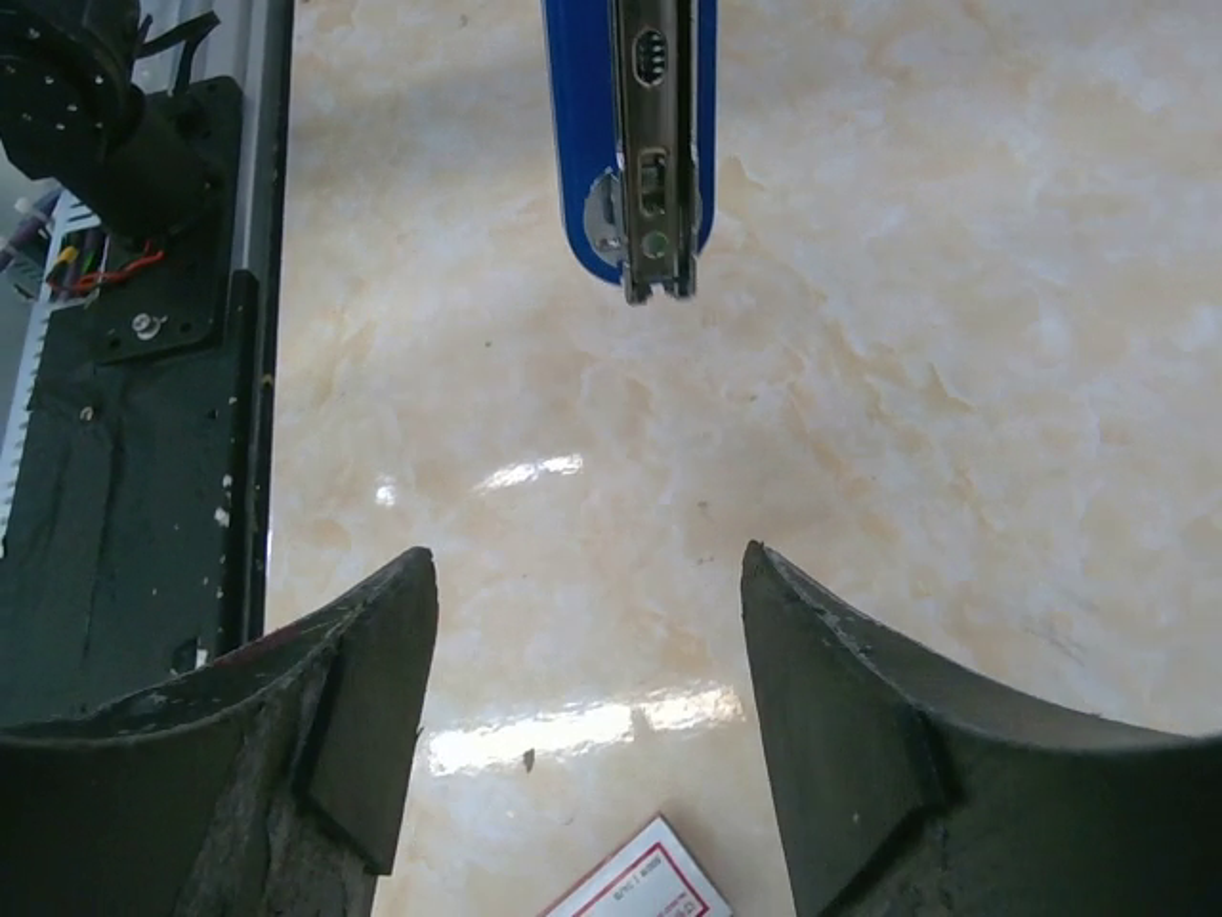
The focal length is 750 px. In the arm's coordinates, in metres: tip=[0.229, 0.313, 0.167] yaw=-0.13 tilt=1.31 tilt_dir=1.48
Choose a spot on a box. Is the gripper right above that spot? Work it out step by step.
Box: at (652, 877)
Going straight down, the gripper lands at: (652, 684)
Gap right in the picture ≈ 0.000 m
Gap up in the picture ≈ -0.066 m
Picture right, in the arm's axes = (cos(yaw), sin(yaw)) = (cos(-0.13), sin(-0.13)) = (0.992, -0.130)
Picture up, in the arm's axes = (-sin(yaw), cos(yaw)) = (0.130, 0.992)
Move = gap right × picture right + gap up × picture up = 0.000 × (0.992, -0.130) + (-0.066) × (0.130, 0.992) = (-0.009, -0.065) m
Target = tip + move = (0.229, 0.313) + (-0.009, -0.065) = (0.220, 0.248) m
Distance to move = √((-0.009)² + (-0.065)²) = 0.066 m
Lined up (within 0.02 m)? 0.066 ≥ 0.02, so no
